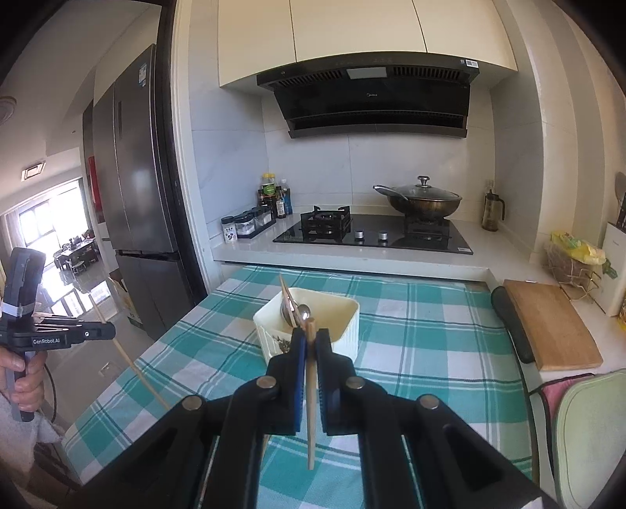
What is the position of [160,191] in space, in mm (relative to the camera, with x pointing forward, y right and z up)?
(837, -627, 336)

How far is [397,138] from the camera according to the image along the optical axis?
100.4cm

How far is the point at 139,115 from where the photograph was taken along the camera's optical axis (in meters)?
0.71

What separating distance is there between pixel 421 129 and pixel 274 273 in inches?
35.63

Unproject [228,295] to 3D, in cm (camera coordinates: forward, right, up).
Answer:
(72.0, -25.0, -7.4)

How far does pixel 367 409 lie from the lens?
65mm

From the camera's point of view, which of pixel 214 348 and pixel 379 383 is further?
pixel 214 348

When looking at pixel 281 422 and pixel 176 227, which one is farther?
pixel 176 227

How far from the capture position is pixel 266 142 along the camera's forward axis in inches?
48.49

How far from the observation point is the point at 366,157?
43.42 inches

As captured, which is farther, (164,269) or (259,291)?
(164,269)

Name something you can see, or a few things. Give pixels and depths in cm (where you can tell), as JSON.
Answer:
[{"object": "metal spoon", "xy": [299, 313]}, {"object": "wooden cutting board", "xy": [548, 325]}, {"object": "pale green board", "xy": [591, 431]}, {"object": "fridge", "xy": [133, 188], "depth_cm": 91.0}, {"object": "lidded wok", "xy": [425, 198], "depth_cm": 74.7}, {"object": "holder", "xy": [337, 313], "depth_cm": 44.2}]

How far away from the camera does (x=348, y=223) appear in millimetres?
1064

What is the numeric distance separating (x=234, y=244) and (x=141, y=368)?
2.098 ft

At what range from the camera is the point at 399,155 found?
3.420 ft

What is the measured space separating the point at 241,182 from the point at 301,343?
1131mm

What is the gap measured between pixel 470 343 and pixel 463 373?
0.305 feet

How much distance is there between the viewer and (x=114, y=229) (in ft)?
3.79
